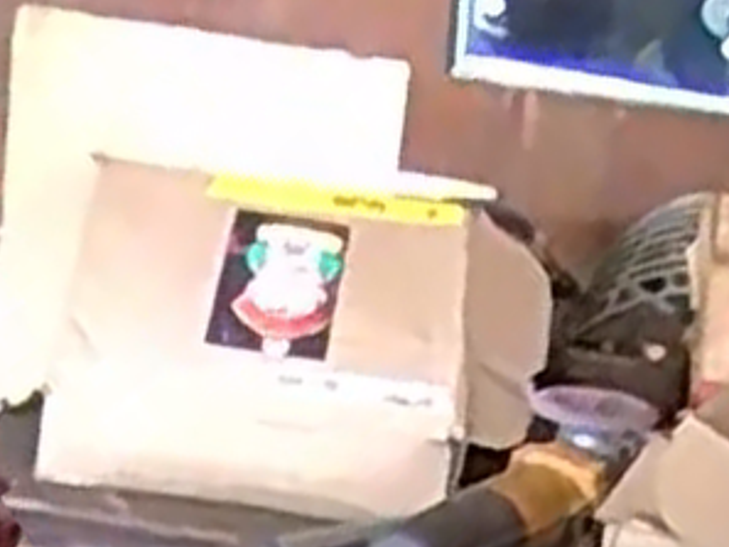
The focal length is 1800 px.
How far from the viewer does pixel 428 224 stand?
1249 millimetres

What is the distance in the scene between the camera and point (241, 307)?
1.187m

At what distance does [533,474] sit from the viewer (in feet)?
3.728

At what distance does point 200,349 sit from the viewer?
3.891ft

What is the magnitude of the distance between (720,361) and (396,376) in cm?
26.5

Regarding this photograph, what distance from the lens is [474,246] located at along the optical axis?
1.258 meters

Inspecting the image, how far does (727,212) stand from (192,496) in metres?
0.433

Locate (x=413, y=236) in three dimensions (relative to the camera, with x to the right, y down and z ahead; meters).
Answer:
(0.034, -0.025, 1.244)

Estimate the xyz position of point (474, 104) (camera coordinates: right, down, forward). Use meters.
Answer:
(0.127, -0.195, 2.082)

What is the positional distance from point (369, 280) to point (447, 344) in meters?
0.071

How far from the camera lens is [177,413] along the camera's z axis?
1.186m

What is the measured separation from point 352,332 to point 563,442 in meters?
0.155

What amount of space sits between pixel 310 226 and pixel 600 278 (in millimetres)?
451

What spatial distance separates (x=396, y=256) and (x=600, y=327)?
41.7cm

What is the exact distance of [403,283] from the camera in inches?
47.90

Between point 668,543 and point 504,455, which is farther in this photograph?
point 504,455

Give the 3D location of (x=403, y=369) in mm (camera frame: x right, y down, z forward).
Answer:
(26, 62, 1169)

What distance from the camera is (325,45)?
2.068m

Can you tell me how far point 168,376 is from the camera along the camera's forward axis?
119.0 cm
